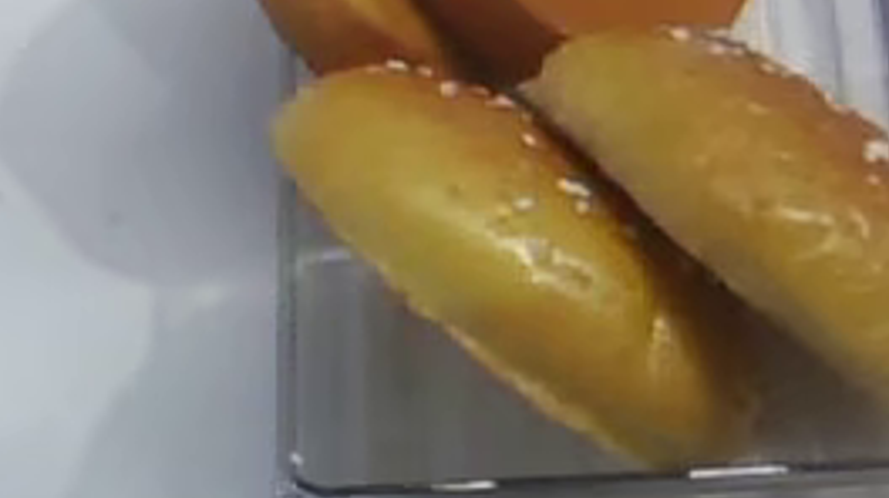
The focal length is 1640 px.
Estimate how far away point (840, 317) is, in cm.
23.0
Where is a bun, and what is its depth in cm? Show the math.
Pixel: (432, 173)
Edge pixels: (329, 78), (737, 455)
Apparent span = √((737 − 329)² + (455 − 78)²) = 556 px
Real span ≈ 8.5 cm
Distance from the camera = focal length × real span / apparent span = 1640 × 8.5 / 556 = 25.1 cm
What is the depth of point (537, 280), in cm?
23.5
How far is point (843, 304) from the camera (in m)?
0.229
